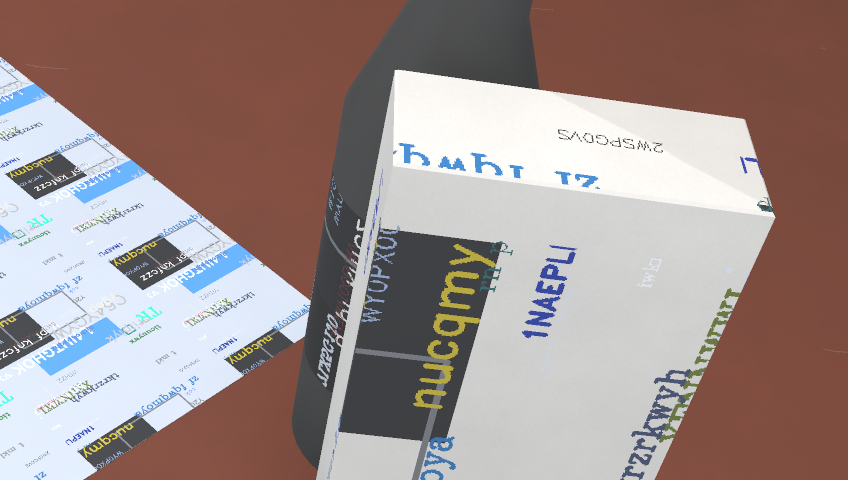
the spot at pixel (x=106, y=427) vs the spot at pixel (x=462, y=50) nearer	spot at pixel (x=462, y=50)
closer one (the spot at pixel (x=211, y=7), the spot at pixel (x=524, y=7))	spot at pixel (x=524, y=7)
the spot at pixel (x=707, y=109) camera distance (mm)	669
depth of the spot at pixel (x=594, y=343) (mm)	349
